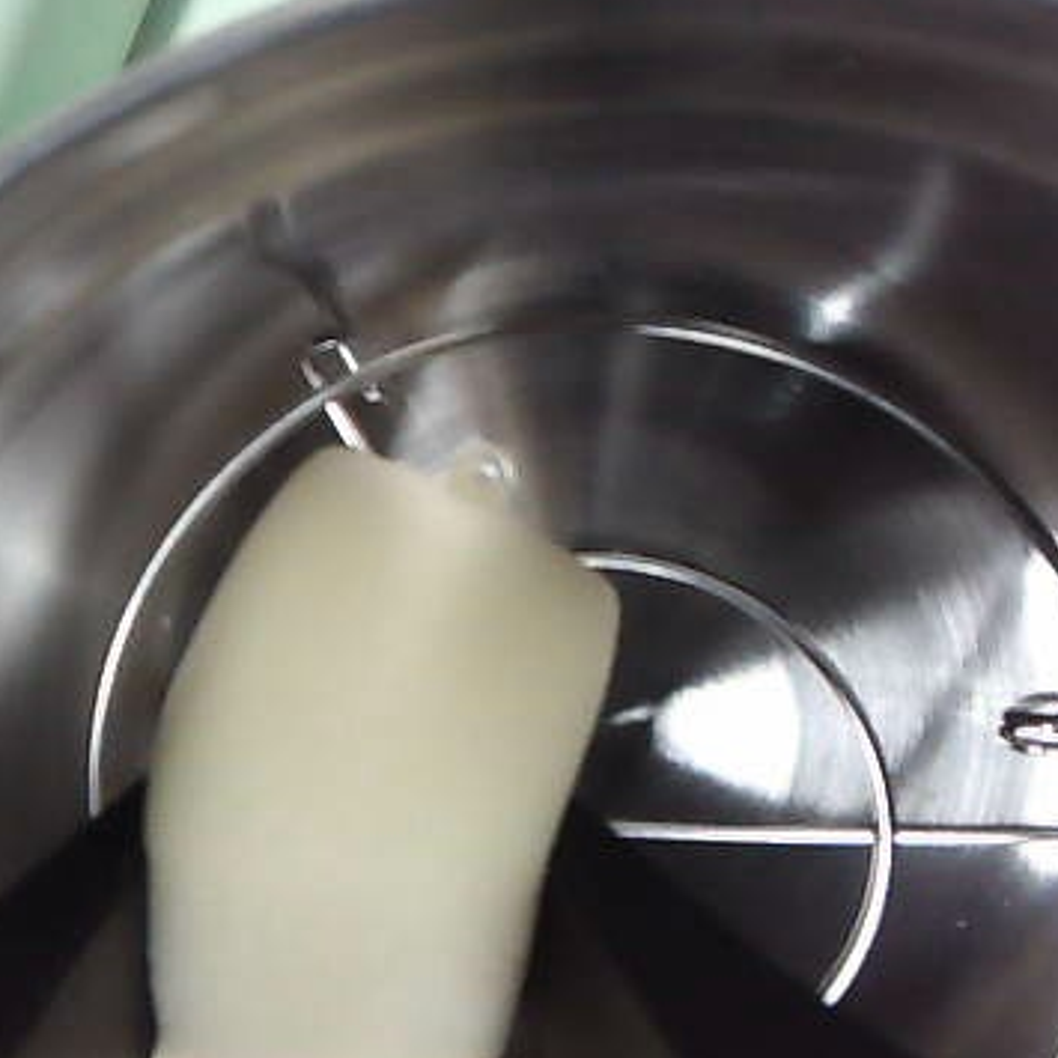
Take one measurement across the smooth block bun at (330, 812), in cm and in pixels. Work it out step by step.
True span ≈ 3.0 cm
Edges: (154, 761), (543, 874)
Span in pixels = √((543 − 154)² + (874 − 761)²) = 405 px
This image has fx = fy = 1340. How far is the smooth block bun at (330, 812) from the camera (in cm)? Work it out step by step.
Depth = focal length × true span ÷ span in pixels = 1340 × 3.0 ÷ 405 = 9.9 cm
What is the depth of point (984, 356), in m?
0.128
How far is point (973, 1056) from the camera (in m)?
0.160
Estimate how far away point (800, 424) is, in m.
0.146
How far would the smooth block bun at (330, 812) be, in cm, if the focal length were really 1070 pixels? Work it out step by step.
Depth = focal length × true span ÷ span in pixels = 1070 × 3.0 ÷ 405 = 7.9 cm
